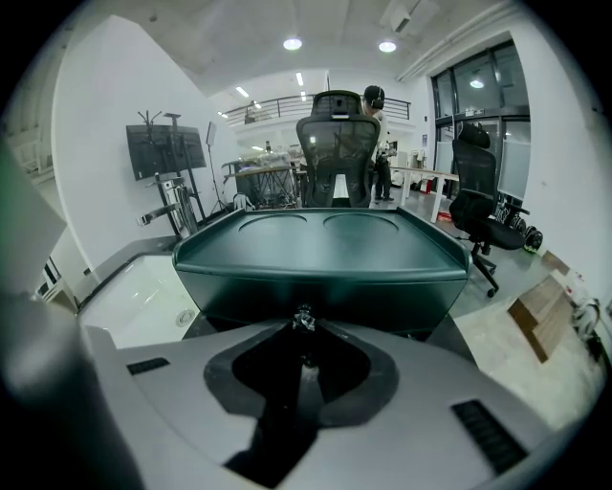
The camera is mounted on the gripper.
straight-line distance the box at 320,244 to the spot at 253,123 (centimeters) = 627
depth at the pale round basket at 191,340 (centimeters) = Not found.
